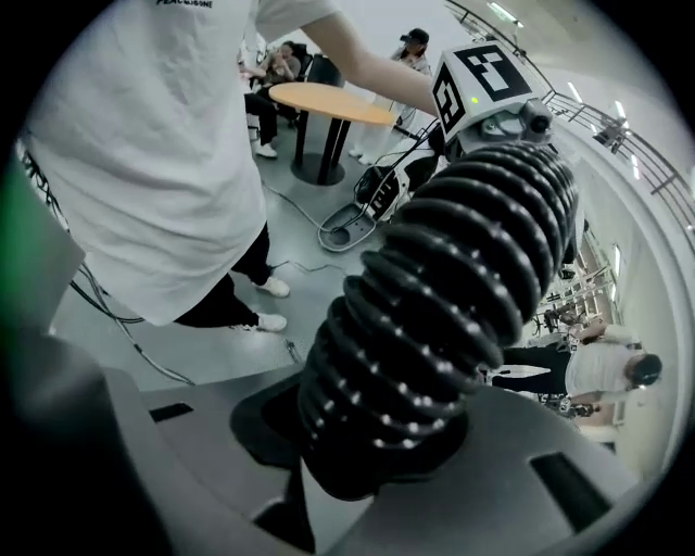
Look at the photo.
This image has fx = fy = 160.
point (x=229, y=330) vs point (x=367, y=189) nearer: Point (x=229, y=330).
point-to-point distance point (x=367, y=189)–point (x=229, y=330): 147 cm.
